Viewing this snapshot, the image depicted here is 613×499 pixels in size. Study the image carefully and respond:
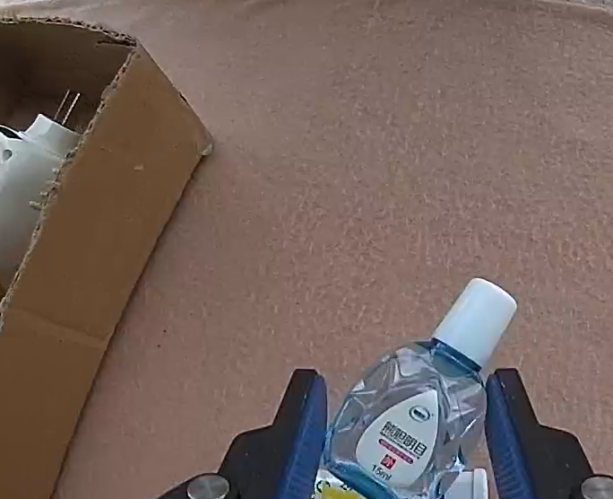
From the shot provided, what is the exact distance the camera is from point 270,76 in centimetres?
24.8

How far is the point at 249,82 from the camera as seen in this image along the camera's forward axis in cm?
25.1

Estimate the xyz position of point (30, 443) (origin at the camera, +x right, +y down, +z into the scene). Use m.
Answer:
(-0.108, 0.073, 0.185)

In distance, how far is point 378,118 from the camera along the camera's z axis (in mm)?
221

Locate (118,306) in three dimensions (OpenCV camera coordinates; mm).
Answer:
(-77, 23, 216)

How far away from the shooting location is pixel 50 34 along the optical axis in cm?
22.6

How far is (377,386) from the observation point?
0.115 meters

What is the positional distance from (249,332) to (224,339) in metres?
0.011

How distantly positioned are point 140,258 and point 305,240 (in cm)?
6.8

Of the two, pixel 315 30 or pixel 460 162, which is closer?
pixel 460 162

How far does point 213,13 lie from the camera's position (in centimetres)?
28.1

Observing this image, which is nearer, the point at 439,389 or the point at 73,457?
the point at 439,389

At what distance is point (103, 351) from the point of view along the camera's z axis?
213 mm

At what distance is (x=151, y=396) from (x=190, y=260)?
5.7 cm

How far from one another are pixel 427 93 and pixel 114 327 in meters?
0.161

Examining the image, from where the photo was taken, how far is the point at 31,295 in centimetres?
17.1

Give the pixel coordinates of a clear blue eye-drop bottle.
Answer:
(415, 414)

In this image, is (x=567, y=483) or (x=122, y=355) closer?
(x=567, y=483)
